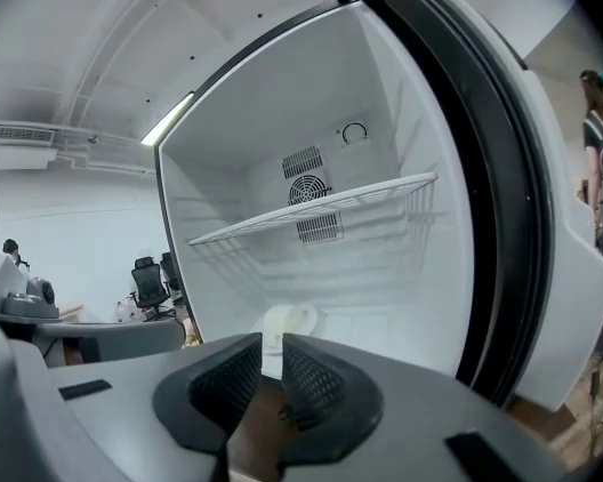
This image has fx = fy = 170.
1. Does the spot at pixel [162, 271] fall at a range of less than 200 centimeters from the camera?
No
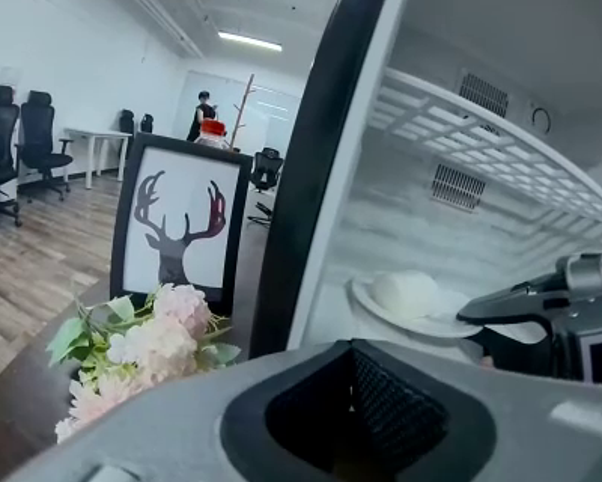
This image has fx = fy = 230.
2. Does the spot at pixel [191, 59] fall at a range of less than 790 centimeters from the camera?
Yes
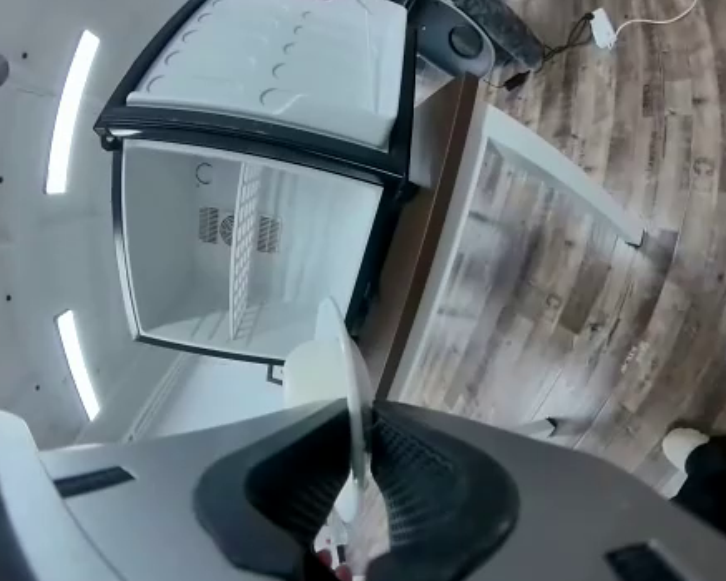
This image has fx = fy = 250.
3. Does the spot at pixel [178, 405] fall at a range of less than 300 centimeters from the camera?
No
